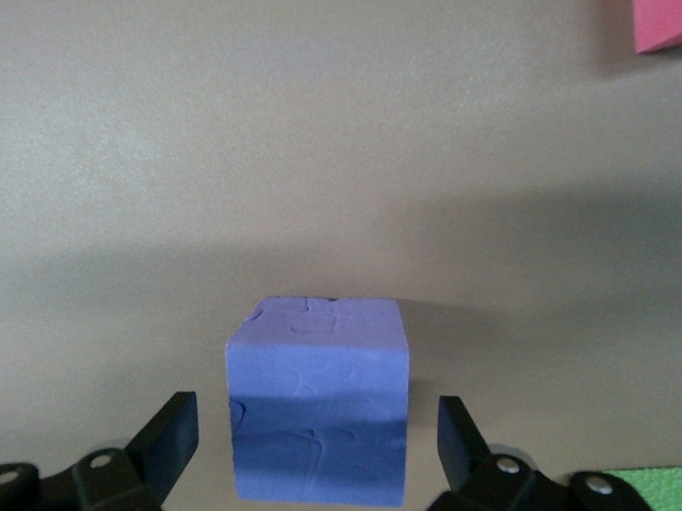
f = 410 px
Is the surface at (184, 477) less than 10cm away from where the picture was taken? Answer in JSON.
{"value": false}
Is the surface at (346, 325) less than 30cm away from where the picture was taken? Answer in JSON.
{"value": true}
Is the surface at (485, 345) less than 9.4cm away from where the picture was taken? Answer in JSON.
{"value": false}
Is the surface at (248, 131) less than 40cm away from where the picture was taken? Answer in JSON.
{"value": true}
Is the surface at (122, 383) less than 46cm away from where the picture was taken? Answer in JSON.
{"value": true}
